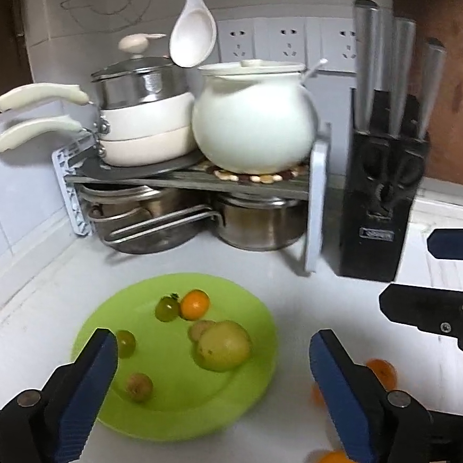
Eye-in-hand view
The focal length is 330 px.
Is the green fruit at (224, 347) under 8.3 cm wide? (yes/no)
yes
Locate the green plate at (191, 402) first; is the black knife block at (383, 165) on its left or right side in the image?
right
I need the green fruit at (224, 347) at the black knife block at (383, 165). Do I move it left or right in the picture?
right
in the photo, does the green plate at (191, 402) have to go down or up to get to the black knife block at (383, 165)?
up
